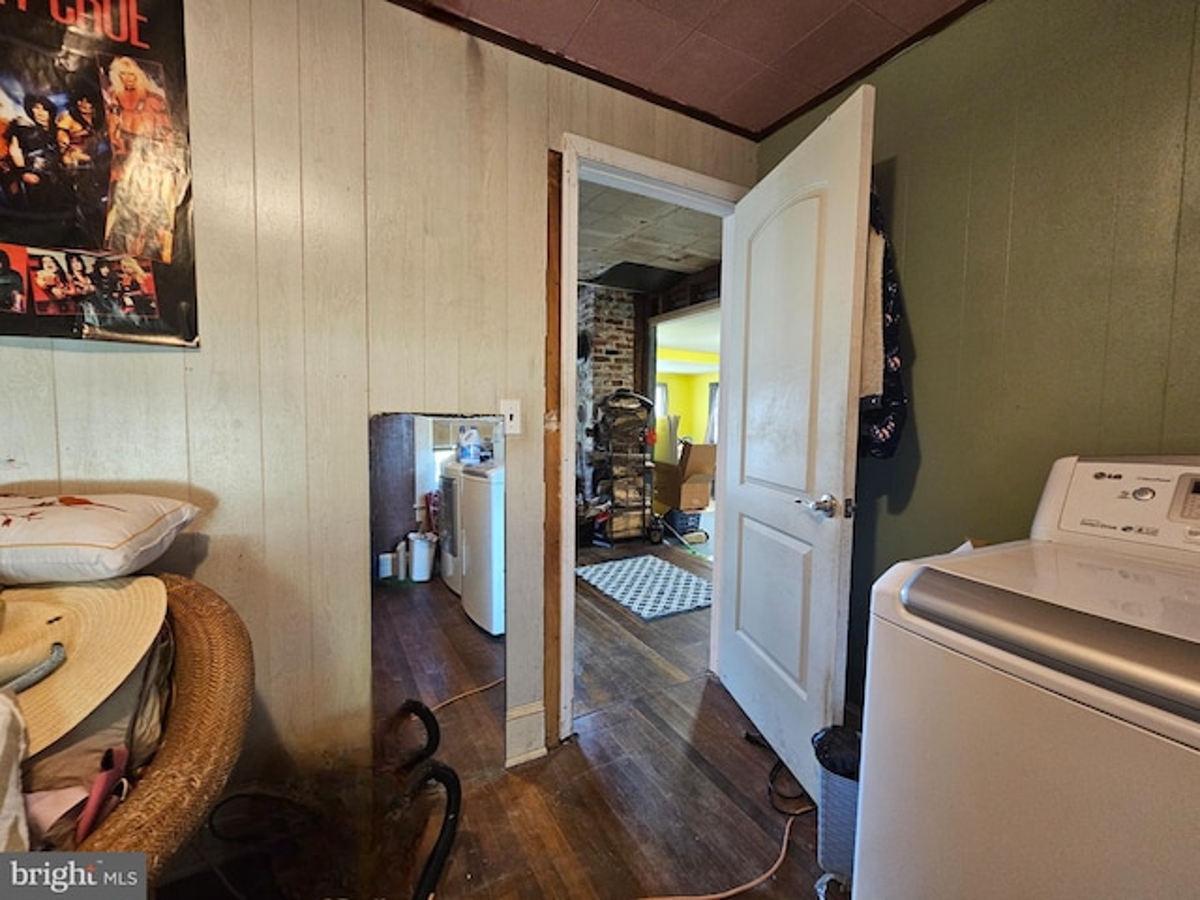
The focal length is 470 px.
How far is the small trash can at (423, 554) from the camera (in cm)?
155.1
